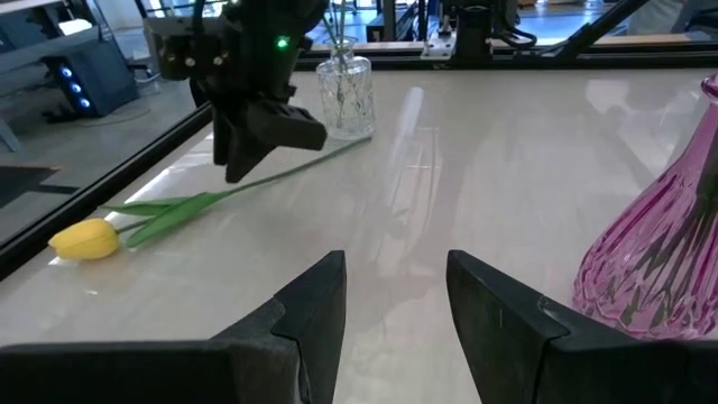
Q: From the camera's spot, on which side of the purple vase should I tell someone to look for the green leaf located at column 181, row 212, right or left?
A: left
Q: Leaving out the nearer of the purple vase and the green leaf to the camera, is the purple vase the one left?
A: no
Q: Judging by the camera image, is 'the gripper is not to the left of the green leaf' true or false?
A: true
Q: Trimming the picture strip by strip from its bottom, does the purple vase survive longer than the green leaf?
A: no
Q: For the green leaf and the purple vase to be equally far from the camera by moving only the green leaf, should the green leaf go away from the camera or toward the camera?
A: toward the camera
